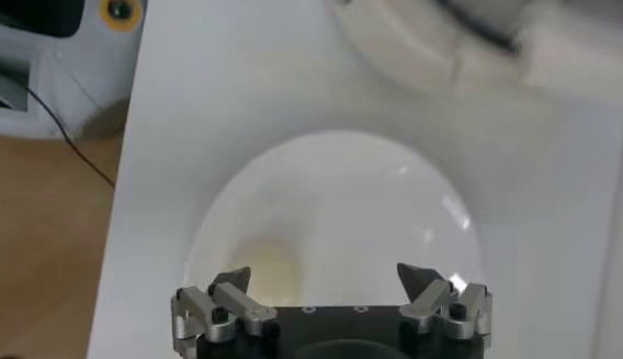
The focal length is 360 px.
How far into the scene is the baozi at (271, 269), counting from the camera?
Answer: From the lens, the baozi at (271, 269) is about 36.0 cm away.
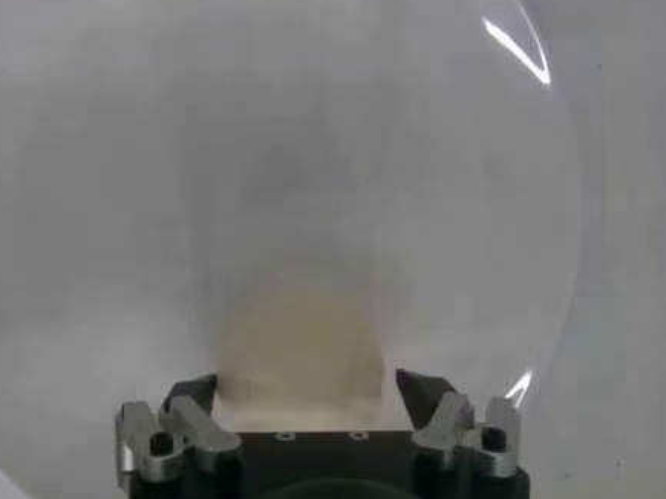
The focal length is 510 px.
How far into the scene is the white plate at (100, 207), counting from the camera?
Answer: From the lens, the white plate at (100, 207) is about 20.4 cm away.
